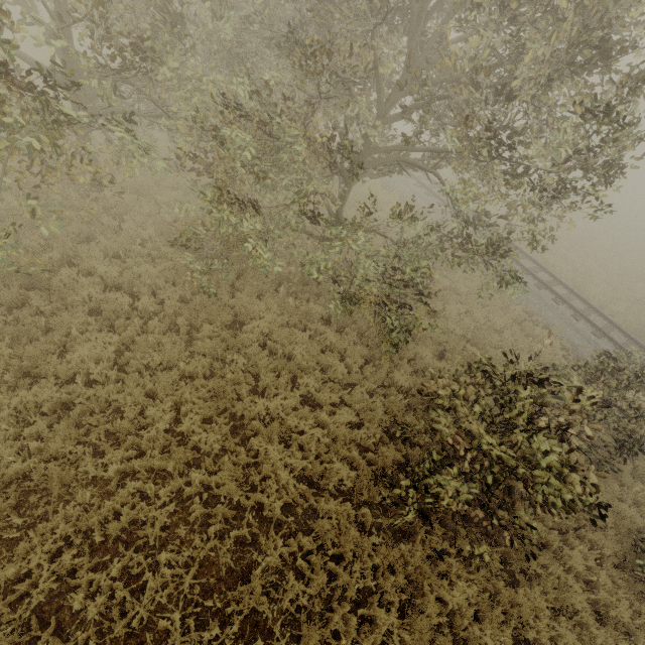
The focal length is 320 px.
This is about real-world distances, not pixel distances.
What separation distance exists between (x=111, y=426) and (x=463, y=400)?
6.33 metres

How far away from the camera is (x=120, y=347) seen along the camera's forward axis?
24.2ft

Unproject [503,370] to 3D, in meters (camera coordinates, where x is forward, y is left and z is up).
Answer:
(6.18, -3.47, -0.92)

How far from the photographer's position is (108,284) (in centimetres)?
841

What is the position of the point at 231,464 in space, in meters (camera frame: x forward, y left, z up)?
(5.93, 1.68, -2.60)

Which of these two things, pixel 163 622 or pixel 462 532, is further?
pixel 462 532

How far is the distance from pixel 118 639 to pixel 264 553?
217cm

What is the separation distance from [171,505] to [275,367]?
3.59 metres

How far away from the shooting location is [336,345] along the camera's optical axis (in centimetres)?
916

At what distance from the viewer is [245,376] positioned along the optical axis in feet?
25.3

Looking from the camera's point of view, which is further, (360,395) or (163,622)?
(360,395)

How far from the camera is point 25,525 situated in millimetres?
4930

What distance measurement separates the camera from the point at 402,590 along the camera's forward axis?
5898mm

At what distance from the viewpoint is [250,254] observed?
662 centimetres

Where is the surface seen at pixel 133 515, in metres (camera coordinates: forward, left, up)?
(5.24, 3.07, -3.14)

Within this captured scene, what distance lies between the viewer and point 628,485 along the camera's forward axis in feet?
29.3

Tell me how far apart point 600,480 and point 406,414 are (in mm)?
5543

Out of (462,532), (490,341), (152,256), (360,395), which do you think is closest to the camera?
(462,532)

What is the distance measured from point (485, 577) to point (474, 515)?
3.91ft

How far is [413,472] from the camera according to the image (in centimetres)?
570

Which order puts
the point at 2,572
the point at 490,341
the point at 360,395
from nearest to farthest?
the point at 2,572, the point at 360,395, the point at 490,341

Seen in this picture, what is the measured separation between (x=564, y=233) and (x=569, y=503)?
81.1 ft

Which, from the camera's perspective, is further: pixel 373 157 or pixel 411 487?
pixel 373 157
